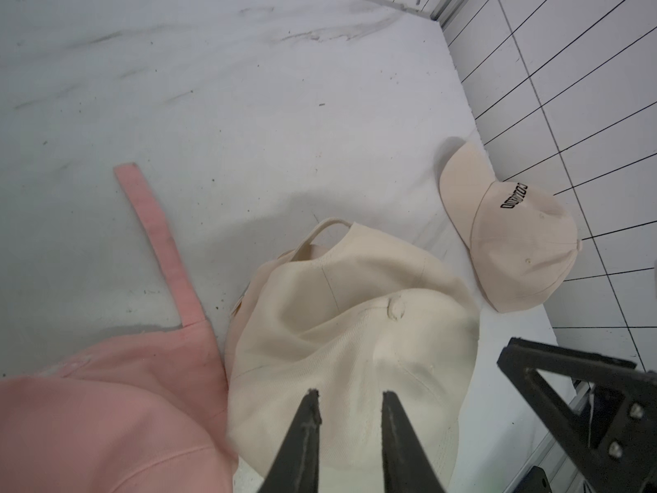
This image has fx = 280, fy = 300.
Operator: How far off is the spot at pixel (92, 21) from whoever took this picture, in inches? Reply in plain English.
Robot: The spot at pixel (92, 21) is at a depth of 10.3 inches.
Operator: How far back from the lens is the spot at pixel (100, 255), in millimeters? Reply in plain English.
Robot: From where the picture was taken, the spot at pixel (100, 255) is about 224 millimeters away.
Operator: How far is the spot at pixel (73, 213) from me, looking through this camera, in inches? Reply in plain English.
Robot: The z-distance from the camera to the spot at pixel (73, 213) is 8.8 inches.
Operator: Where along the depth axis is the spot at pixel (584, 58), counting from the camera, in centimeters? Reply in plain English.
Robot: The estimated depth of the spot at pixel (584, 58) from the camera is 38.0 centimeters.
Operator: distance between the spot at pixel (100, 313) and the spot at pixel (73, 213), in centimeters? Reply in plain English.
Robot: distance from the spot at pixel (100, 313) to the spot at pixel (73, 213) is roughly 7.4 centimeters
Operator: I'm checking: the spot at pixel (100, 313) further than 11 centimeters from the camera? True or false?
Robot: True
